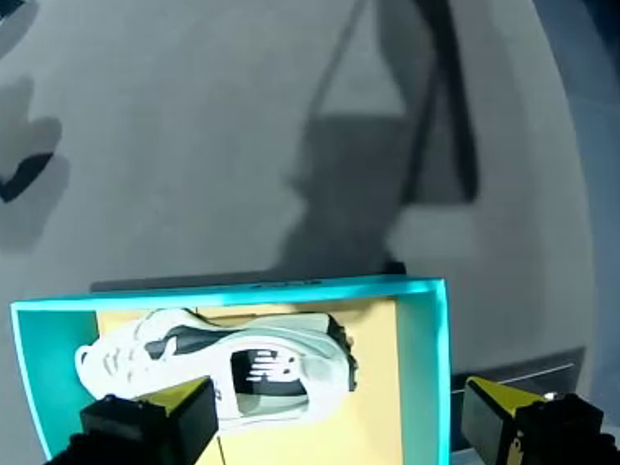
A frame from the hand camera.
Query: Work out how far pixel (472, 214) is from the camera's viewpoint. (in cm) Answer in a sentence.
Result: From the viewpoint of this photo, pixel (472, 214) is 35.2 centimeters away.
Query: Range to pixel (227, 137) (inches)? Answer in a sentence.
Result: The camera sees pixel (227, 137) at a depth of 14.6 inches.
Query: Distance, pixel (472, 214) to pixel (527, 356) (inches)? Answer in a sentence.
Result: Pixel (527, 356) lies at a distance from pixel (472, 214) of about 7.4 inches.
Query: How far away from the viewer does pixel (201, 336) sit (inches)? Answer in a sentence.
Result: The distance from the camera to pixel (201, 336) is 11.0 inches.
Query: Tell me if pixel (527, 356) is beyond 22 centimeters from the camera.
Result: Yes
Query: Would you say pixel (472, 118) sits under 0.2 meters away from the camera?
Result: No
